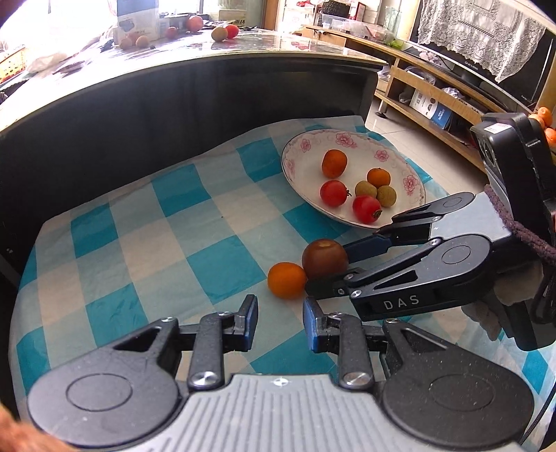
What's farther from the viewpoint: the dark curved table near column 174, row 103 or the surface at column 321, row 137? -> The surface at column 321, row 137
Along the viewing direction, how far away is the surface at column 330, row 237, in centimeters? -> 26.9 cm
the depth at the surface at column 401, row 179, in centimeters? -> 31.8 cm
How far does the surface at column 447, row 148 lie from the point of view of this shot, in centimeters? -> 110.6 cm
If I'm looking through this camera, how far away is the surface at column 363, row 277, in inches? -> 6.4 in
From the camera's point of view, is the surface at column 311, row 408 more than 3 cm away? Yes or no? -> Yes
